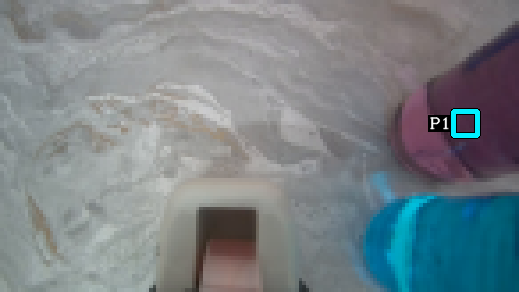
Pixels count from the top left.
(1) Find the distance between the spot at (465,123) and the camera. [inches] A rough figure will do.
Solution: about 3in
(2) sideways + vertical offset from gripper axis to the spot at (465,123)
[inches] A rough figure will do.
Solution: right by 4in, then up by 3in
